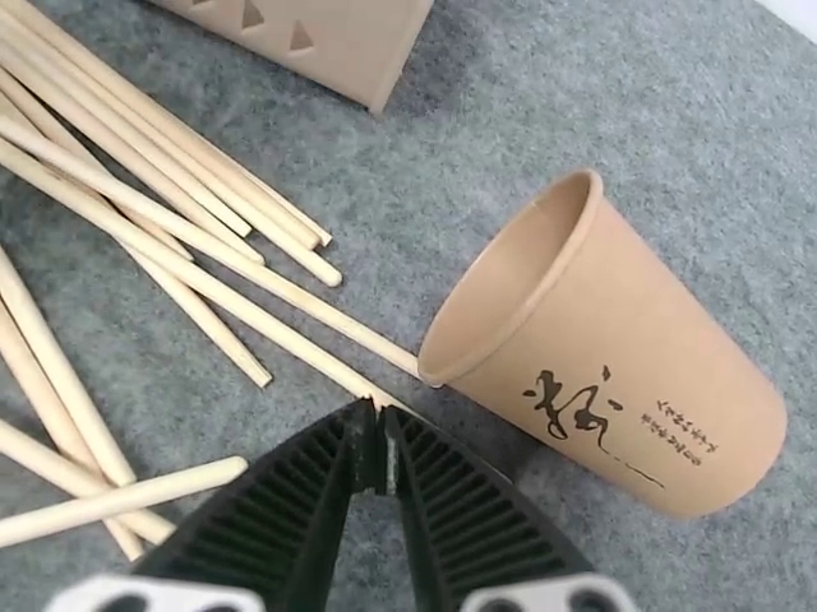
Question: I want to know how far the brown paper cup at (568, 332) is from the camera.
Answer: The z-distance from the camera to the brown paper cup at (568, 332) is 12.0cm.

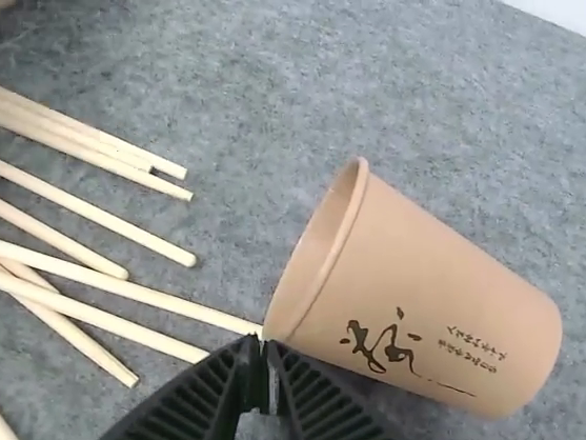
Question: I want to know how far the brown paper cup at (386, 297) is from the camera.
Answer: The z-distance from the camera to the brown paper cup at (386, 297) is 12.6cm.

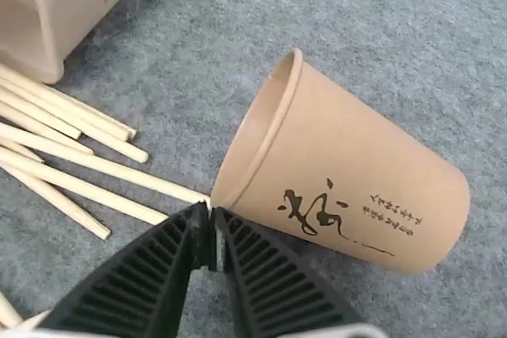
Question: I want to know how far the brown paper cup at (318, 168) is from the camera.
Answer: The z-distance from the camera to the brown paper cup at (318, 168) is 12.6cm.

